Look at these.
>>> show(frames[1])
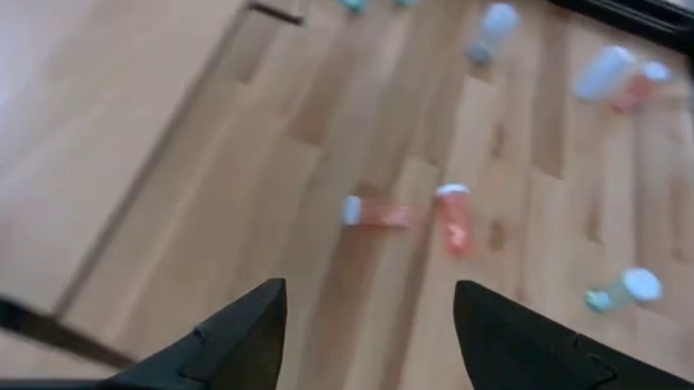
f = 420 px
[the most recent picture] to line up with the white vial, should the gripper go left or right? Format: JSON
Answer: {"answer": "right"}
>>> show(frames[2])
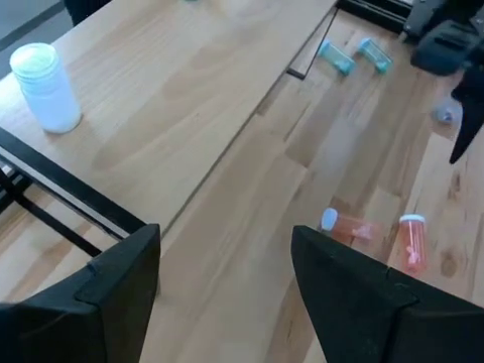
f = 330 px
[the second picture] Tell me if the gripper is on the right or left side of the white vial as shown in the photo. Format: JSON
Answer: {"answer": "right"}
